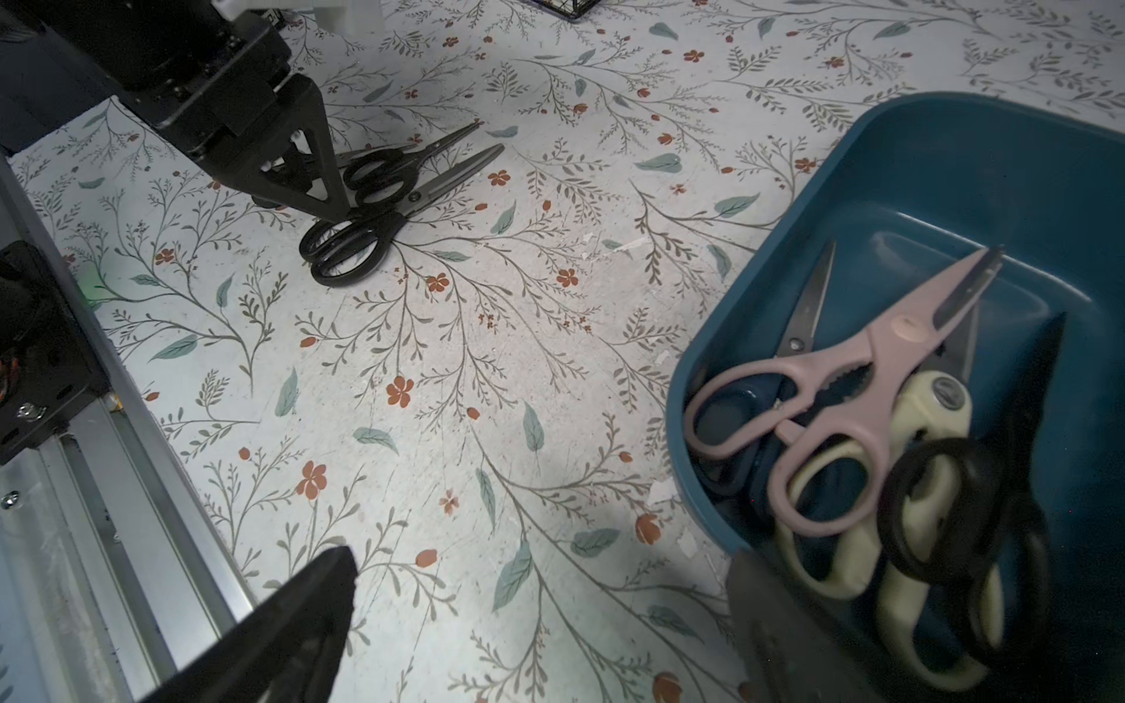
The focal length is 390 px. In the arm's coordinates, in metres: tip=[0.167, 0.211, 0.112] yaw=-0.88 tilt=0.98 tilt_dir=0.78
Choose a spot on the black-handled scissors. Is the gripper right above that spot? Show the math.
Black-handled scissors: pixel (994, 511)
Going straight down, the gripper lands at: (574, 575)
Error right in the picture ≈ 0.170 m
Error up in the picture ≈ 0.022 m
Picture right, in the arm's axes = (cos(yaw), sin(yaw)) = (cos(-0.88), sin(-0.88)) = (0.637, -0.771)
Picture up, in the arm's axes = (-sin(yaw), cos(yaw)) = (0.771, 0.637)
Move = error right * picture right + error up * picture up = 0.170 * (0.637, -0.771) + 0.022 * (0.771, 0.637) = (0.125, -0.117) m
Target = tip + move = (0.167, 0.211) + (0.125, -0.117) = (0.292, 0.094) m
Length of the move = sqrt(0.125^2 + (-0.117)^2) = 0.171 m
Lined up (within 0.02 m)? 0.171 >= 0.02, so no
